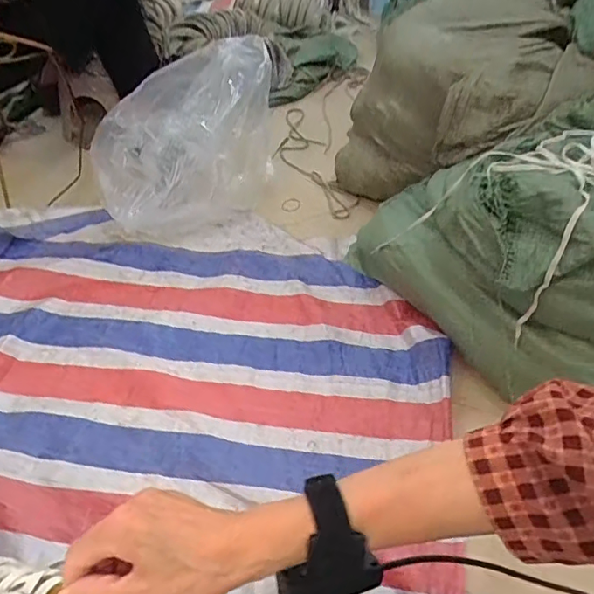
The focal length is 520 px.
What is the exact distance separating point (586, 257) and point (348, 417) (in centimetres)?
45.0

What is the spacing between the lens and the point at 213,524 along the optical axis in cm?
32.6

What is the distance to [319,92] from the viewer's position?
1.67 m

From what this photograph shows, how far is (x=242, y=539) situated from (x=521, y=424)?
7.15 inches

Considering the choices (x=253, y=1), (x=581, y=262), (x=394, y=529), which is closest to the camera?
(x=394, y=529)

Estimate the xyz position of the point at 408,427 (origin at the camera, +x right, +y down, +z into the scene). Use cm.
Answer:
(19.0, 22.3, 89.6)

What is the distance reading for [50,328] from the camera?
102.6cm

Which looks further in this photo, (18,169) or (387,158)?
(18,169)

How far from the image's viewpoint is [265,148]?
4.490 ft

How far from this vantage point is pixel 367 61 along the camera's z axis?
5.609ft

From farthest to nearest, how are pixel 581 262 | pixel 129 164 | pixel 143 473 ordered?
1. pixel 129 164
2. pixel 143 473
3. pixel 581 262

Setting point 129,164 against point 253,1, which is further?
point 253,1

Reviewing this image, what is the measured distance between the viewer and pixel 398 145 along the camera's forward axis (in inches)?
45.01

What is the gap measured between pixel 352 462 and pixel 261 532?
0.57 meters

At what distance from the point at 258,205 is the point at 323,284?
30.2 centimetres

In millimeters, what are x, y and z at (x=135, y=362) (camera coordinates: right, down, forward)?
(-298, 120, 972)

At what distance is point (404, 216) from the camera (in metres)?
1.05

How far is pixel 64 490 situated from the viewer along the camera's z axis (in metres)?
0.81

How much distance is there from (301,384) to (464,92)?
0.59 m

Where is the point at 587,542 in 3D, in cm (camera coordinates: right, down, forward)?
(15.7, 13.3, 28.5)

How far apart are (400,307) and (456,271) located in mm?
203

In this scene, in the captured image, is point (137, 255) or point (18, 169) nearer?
point (137, 255)

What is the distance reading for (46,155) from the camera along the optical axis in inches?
55.74
